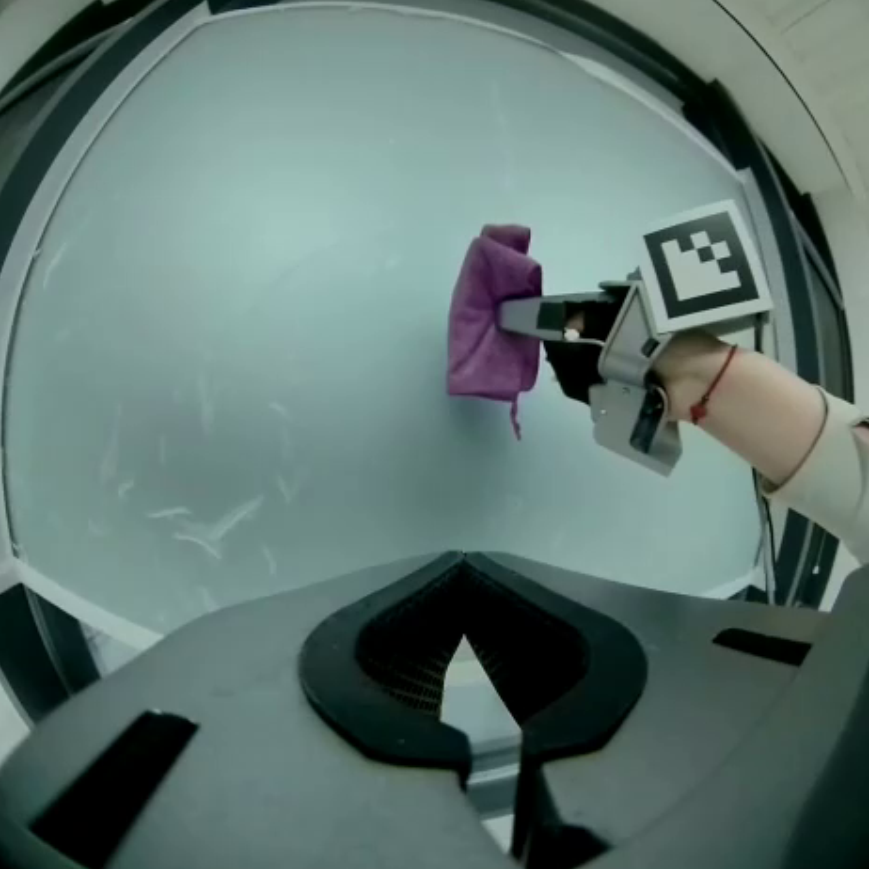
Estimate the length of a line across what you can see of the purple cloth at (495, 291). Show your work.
Real size ≈ 14.1 cm
Opposite edges: (492, 398), (497, 225)
Apparent size = √((497 − 492)² + (398 − 225)²) = 173 px
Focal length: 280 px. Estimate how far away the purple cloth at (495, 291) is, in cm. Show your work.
Distance from the camera = focal length × real size / apparent size = 280 × 14.1 / 173 = 22.8 cm
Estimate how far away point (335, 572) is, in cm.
26.7
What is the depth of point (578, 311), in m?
0.176
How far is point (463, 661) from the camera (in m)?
0.291
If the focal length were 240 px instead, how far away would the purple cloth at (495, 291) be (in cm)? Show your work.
Distance from the camera = focal length × real size / apparent size = 240 × 14.1 / 173 = 19.6 cm
